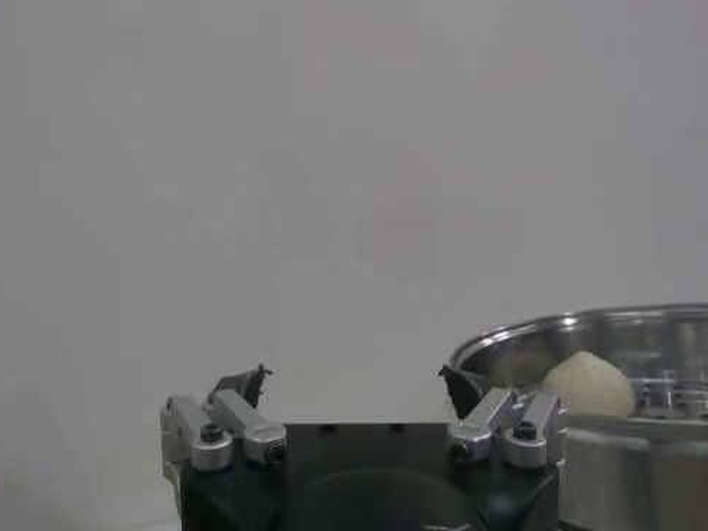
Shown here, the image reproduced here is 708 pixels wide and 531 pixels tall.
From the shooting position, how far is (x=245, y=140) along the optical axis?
0.63 m

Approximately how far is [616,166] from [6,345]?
88.8 cm

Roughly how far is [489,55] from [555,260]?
305 mm

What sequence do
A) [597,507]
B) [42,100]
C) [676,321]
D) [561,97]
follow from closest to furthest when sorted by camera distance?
1. [597,507]
2. [676,321]
3. [42,100]
4. [561,97]

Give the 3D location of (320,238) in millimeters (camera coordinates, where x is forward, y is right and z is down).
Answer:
(658, -47, -37)

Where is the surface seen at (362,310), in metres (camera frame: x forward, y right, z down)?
(0.678, 0.011, 0.064)

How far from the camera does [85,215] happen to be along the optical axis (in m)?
0.61

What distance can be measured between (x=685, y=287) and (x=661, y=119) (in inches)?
9.94

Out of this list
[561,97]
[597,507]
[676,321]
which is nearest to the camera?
[597,507]

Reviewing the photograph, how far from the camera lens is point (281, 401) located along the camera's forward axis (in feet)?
2.22

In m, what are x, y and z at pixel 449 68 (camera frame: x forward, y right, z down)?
(0.656, 0.130, -0.269)

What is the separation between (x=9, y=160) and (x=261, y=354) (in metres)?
0.42

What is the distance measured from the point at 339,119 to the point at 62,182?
0.38 meters

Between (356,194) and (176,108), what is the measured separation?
0.26 meters

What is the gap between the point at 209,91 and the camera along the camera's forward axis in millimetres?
616

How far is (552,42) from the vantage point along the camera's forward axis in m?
0.67

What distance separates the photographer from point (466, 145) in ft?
2.20

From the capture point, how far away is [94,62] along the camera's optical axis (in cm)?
59.1

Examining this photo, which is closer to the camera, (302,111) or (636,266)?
(302,111)

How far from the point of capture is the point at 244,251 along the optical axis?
2.115 feet

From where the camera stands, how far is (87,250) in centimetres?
61.4

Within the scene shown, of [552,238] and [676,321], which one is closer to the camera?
[676,321]

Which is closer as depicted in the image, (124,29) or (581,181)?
(124,29)
